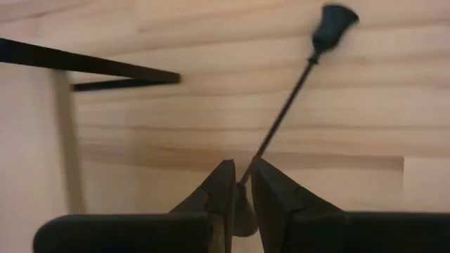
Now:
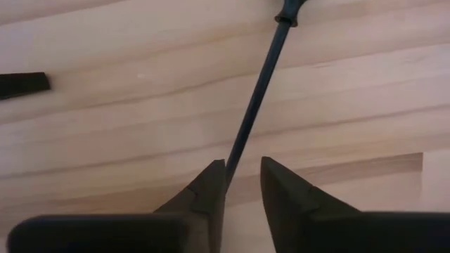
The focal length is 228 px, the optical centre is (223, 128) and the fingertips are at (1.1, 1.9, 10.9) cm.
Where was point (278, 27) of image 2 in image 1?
[307, 64]
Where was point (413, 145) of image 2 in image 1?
[397, 150]
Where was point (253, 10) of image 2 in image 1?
[296, 53]
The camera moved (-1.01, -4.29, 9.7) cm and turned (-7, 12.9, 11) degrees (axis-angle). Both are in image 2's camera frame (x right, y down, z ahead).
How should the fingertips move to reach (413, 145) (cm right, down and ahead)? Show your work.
In image 1: (397, 150)
Lens distortion: small
Corrected for the turn = (397, 150) rotated by (7, -12.9, -11) degrees = (326, 96)
Parallax in x = 326 − 413 = -87 px
Pixels from centre = 326 − 223 = 103 px
Depth = (focal length × move right − pixels from centre × move ahead) ÷ parallax = (228 × (-1.01) − 103 × 9.7) ÷ (-87) = (-230.28 − 999.1) ÷ (-87) = -1229.38 ÷ (-87) = 14.1 cm
Right of the camera ≈ 11.9 cm
Down from the camera ≈ 1.1 cm
From the fingertips = (right, down, depth) − fingertips = (11.9, 1.1, 14.1) − (1.1, 1.9, 10.9) = (10.8, -0.8, 3.2) cm
Would closing now pinch that exact spot? no
